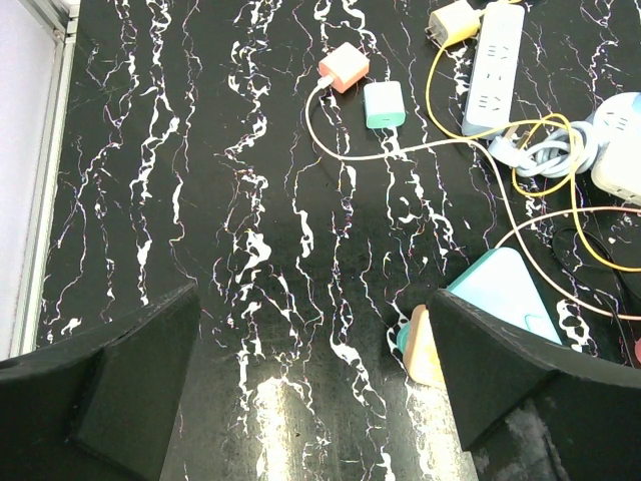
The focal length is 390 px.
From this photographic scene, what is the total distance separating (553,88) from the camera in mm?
449

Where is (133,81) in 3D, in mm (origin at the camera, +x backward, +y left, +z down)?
(-495, 241, -208)

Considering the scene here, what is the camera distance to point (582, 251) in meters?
0.389

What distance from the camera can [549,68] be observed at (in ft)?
1.501

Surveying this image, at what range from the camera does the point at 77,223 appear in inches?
17.24

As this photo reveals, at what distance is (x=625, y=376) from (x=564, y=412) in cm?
1.2

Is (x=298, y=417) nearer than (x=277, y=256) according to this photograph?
Yes

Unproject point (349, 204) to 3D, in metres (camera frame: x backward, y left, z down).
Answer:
(-0.422, -0.029, -0.042)

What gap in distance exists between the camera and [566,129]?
0.390 metres

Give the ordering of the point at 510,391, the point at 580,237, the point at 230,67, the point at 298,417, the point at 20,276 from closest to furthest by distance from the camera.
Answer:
the point at 510,391
the point at 298,417
the point at 580,237
the point at 20,276
the point at 230,67

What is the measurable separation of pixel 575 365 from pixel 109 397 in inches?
3.77

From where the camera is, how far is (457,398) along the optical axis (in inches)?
4.76

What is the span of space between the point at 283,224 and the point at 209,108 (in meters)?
0.181

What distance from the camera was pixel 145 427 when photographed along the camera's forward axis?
0.100 metres

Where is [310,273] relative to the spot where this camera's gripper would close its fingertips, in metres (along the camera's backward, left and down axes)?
(-0.253, 0.009, 0.010)

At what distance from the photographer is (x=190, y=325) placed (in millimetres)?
135

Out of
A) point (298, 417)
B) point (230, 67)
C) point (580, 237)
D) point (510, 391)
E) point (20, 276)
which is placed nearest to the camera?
point (510, 391)

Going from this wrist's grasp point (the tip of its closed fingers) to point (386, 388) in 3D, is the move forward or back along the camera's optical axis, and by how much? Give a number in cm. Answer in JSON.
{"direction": "forward", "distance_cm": 21.4}

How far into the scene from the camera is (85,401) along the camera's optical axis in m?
0.073

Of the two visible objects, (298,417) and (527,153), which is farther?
(527,153)

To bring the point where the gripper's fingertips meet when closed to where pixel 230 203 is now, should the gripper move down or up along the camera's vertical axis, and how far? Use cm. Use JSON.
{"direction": "up", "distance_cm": 6.4}

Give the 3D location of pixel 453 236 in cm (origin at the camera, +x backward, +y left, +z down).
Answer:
(-40.3, -13.6, -0.7)

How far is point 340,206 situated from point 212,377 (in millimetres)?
215

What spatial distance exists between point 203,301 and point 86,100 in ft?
1.023

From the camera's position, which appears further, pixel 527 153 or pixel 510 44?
pixel 510 44

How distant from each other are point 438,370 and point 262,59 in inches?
16.42

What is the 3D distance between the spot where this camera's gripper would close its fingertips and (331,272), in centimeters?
25.2
